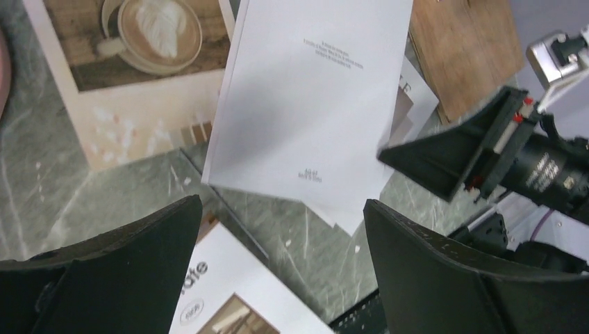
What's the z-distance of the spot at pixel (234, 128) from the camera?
24.5cm
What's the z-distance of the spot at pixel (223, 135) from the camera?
24.1cm
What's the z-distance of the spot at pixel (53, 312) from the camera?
6.0cm
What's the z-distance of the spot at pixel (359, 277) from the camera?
42.2cm
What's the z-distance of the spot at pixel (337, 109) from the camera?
28.8cm
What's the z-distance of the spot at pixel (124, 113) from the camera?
23.8cm
